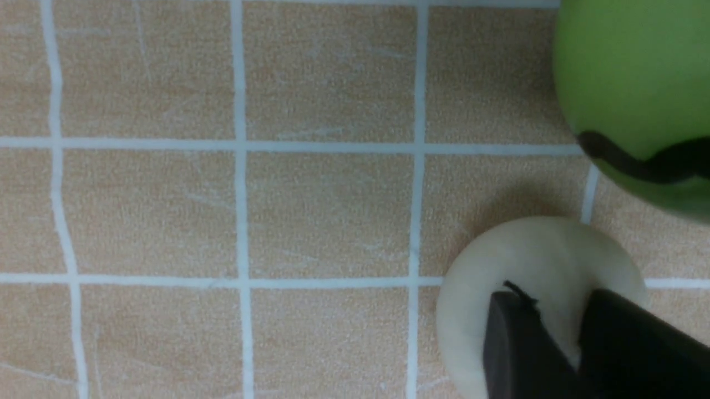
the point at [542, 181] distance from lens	5.5 inches
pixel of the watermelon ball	[632, 83]
